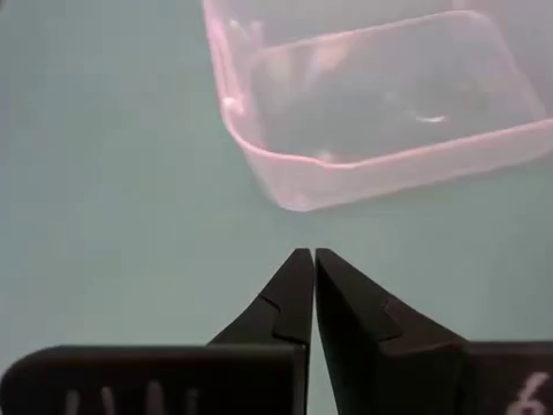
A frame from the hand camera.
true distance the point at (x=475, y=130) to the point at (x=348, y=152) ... 3.0 inches
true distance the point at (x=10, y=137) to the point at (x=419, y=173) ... 10.4 inches
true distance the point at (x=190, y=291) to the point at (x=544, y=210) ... 7.7 inches
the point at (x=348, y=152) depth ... 8.7 inches
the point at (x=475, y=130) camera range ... 8.7 inches
